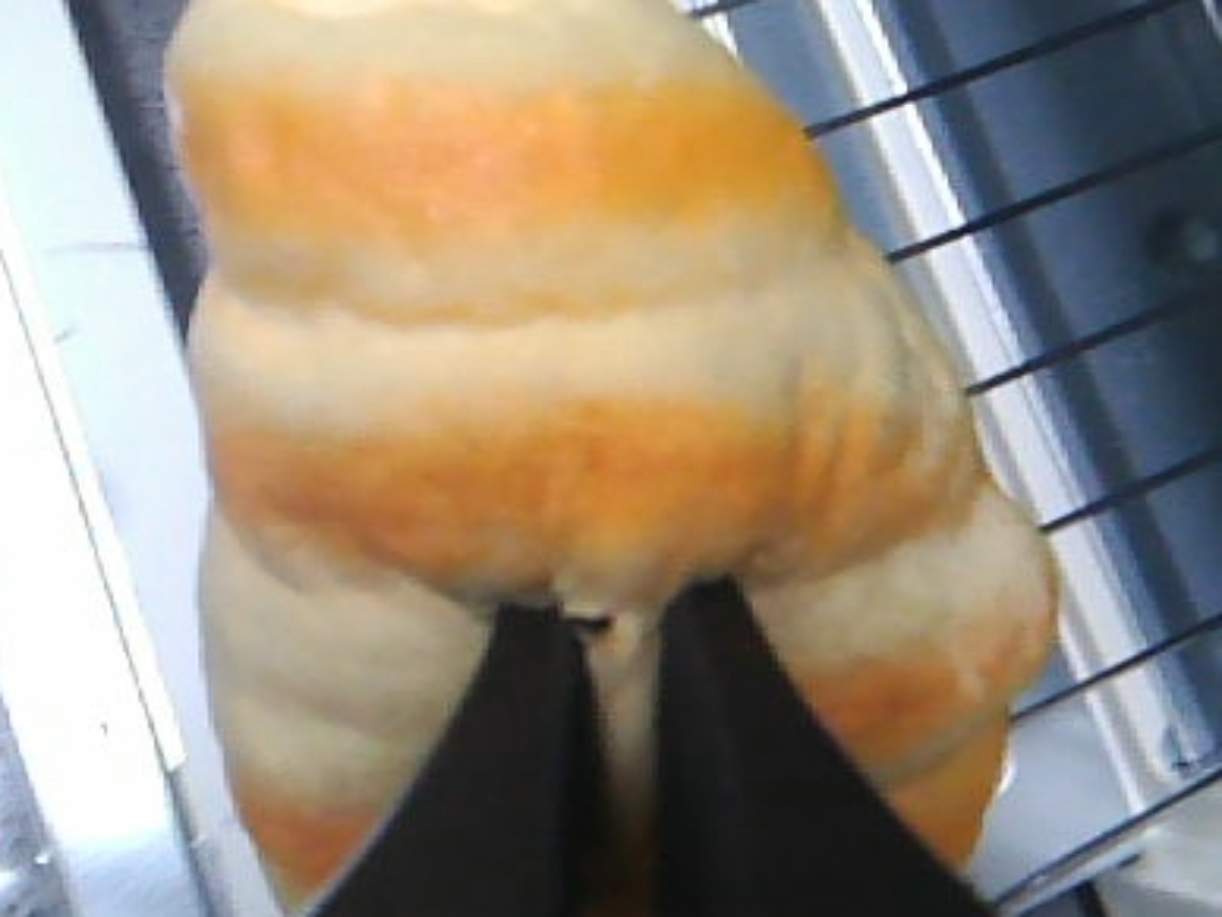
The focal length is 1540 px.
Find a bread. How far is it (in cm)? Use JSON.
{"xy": [549, 332], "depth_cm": 11.1}
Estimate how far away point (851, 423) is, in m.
0.123
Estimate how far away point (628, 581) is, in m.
0.110
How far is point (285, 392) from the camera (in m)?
0.112
